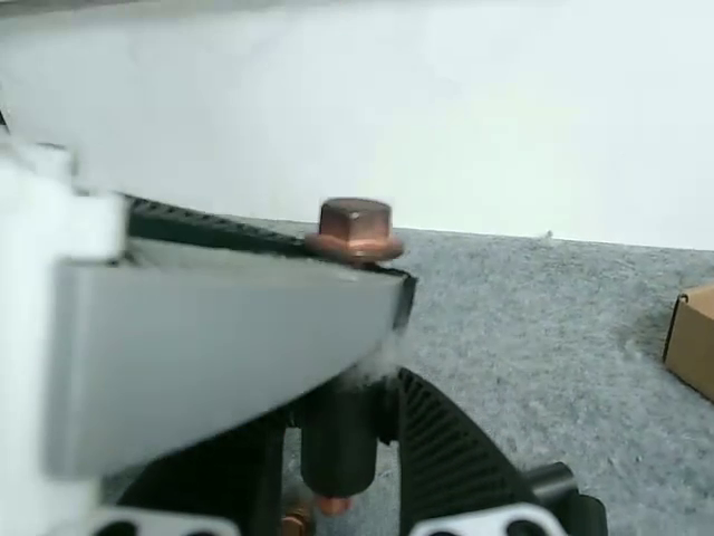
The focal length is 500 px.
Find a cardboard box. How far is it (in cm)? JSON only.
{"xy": [690, 337], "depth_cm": 27.9}
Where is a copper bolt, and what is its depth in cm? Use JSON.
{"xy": [355, 226], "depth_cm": 10.6}
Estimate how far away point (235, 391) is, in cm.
6.9
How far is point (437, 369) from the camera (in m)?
0.316
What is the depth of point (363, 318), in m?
0.091
